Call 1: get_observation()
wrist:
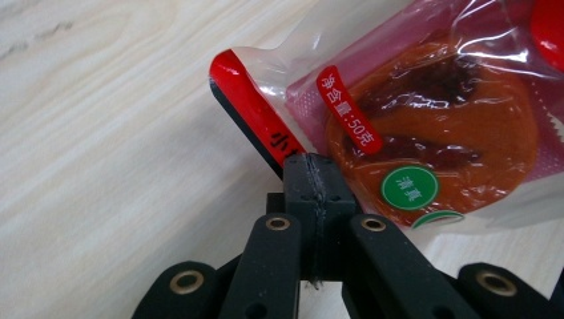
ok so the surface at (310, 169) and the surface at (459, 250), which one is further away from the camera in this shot surface at (459, 250)
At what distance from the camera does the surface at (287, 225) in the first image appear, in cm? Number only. 7.0
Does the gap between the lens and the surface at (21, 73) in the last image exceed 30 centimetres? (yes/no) no
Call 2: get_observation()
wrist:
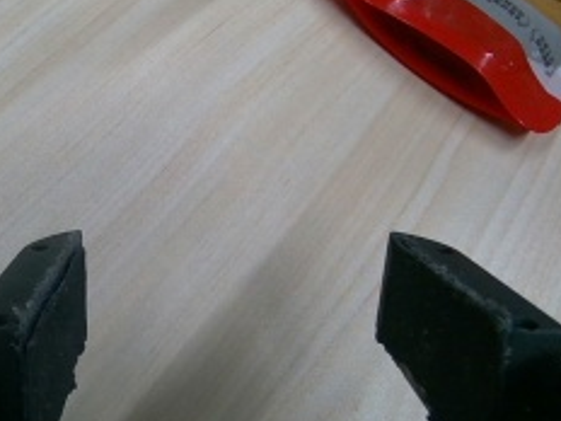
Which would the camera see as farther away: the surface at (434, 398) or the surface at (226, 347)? surface at (226, 347)
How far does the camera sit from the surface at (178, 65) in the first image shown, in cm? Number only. 15.0
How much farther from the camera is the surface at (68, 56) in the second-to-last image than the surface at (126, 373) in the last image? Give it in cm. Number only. 2.7
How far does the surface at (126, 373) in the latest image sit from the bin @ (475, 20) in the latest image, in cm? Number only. 14.9
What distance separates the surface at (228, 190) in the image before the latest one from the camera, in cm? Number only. 13.0
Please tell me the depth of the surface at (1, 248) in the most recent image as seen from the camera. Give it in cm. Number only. 11.9
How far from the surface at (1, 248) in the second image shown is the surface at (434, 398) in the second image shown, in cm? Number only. 10.0
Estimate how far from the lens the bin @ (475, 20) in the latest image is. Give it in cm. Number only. 17.8
